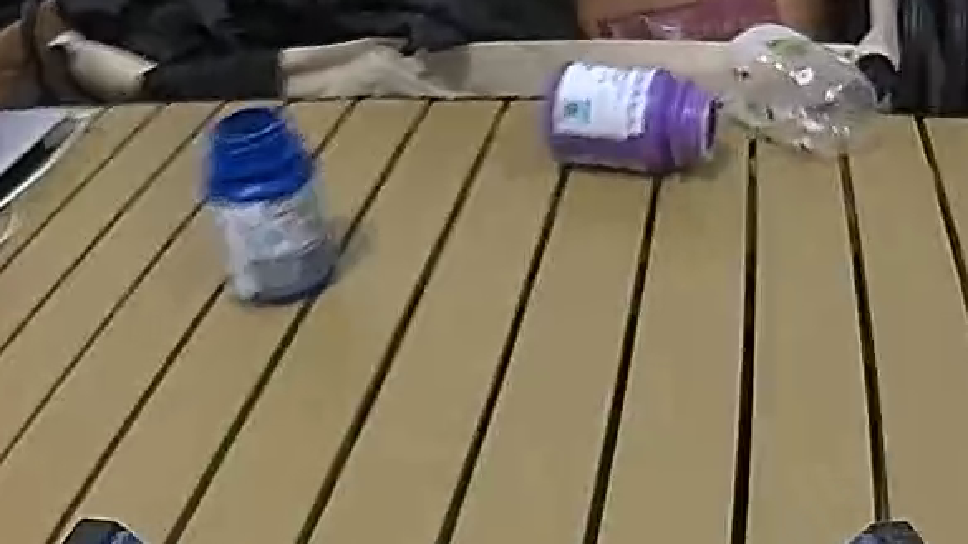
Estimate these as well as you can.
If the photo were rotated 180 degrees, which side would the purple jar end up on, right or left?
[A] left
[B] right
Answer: A
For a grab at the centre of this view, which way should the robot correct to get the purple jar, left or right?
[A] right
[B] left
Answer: A
